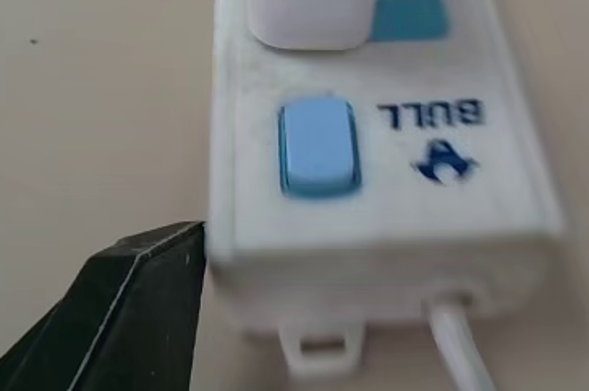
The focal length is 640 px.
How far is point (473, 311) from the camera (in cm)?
11.4
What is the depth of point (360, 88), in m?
0.12
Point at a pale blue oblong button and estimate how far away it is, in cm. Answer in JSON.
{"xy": [316, 146], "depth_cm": 10.5}
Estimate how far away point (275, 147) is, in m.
0.11
